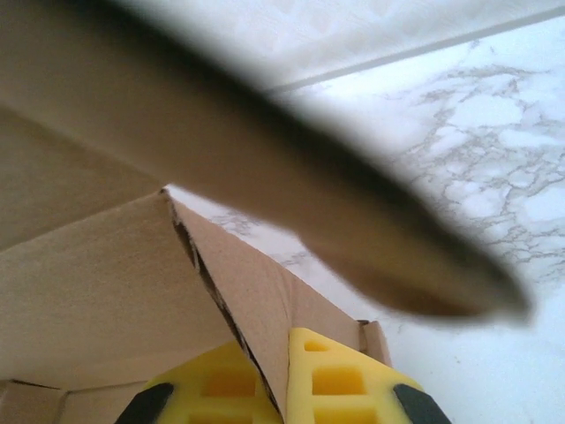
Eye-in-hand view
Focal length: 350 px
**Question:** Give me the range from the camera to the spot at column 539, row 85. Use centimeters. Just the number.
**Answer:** 31.0

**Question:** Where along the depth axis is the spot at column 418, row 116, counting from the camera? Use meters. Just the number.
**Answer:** 0.335

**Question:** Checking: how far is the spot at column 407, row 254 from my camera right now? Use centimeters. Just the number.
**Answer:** 26.7

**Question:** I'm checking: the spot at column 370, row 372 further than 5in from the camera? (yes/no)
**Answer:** no

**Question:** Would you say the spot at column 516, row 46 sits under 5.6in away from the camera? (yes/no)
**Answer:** no

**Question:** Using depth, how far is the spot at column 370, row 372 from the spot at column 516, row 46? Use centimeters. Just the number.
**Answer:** 40.0

